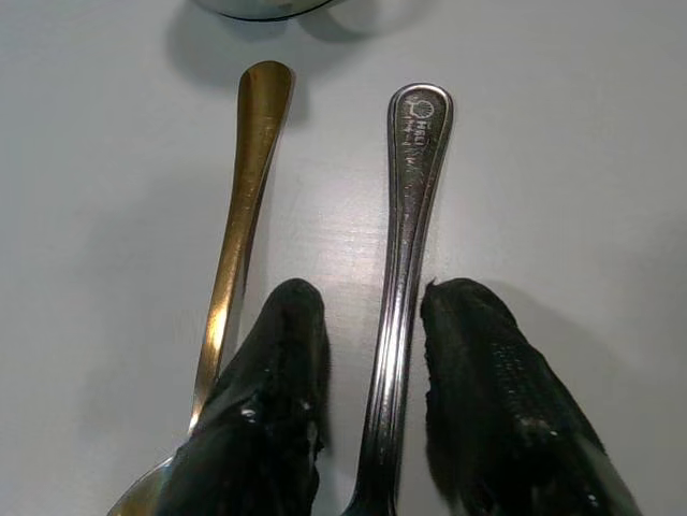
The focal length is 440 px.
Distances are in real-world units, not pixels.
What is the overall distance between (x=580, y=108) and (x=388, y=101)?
0.190 feet

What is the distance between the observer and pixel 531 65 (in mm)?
139

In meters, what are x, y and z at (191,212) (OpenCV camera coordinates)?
(-0.044, -0.013, 0.129)

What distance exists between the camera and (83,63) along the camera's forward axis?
0.163m

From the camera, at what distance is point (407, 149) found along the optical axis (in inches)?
4.99

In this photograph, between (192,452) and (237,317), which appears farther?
(237,317)

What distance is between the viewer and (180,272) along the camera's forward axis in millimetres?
121

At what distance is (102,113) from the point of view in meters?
0.152

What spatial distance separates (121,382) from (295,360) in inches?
2.47

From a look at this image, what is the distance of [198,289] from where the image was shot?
11.9cm

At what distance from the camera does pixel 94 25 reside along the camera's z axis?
17.2 centimetres

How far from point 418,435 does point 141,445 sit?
0.066 meters

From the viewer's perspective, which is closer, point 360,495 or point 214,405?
point 214,405

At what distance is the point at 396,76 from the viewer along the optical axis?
0.142 metres

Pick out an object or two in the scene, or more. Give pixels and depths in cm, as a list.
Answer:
- spoon (250, 172): 13.1 cm

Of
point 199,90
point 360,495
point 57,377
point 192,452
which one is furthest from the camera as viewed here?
point 199,90

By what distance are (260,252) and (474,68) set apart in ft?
0.298

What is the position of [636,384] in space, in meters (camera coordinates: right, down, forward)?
(0.066, 0.029, 0.097)
